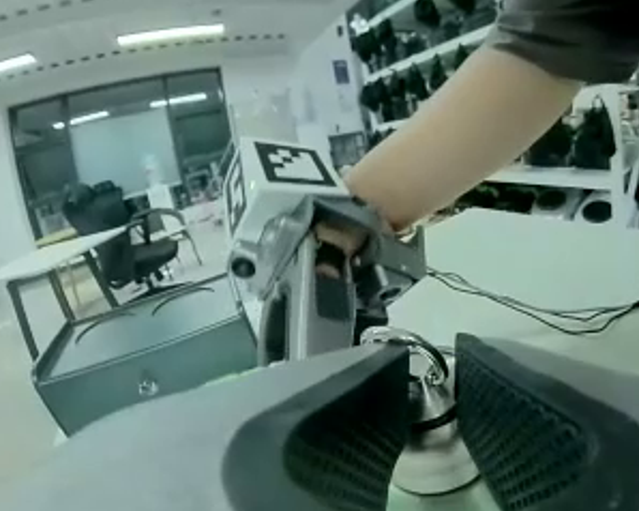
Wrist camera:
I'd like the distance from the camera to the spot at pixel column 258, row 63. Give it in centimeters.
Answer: About 488.1 cm
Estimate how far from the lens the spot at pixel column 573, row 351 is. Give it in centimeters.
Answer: About 24.7 cm
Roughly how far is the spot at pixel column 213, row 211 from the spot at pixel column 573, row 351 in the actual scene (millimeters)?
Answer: About 5735 mm
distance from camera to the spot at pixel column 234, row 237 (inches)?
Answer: About 9.7 in
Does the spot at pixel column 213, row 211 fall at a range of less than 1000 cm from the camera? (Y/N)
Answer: Y
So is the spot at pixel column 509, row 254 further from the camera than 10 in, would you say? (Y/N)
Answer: Y
